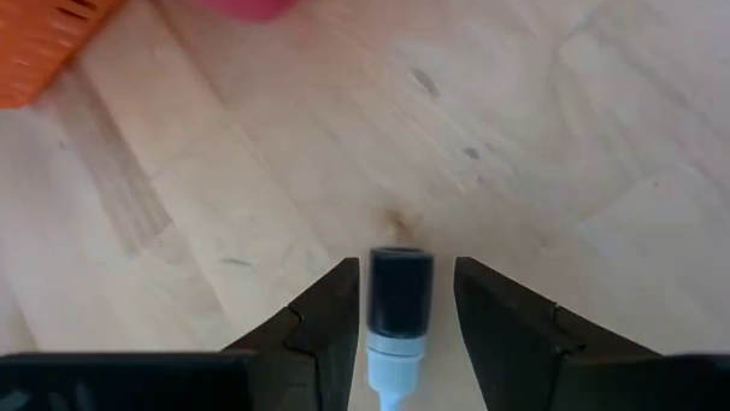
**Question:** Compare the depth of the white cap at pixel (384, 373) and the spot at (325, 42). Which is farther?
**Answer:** the spot at (325, 42)

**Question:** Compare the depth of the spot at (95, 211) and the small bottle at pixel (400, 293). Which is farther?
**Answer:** the spot at (95, 211)

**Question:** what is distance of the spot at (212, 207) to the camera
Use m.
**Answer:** roughly 0.153 m

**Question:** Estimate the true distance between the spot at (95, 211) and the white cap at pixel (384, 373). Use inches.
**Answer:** roughly 5.7 in

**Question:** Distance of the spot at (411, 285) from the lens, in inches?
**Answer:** roughly 4.1 in

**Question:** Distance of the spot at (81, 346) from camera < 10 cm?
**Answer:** nope

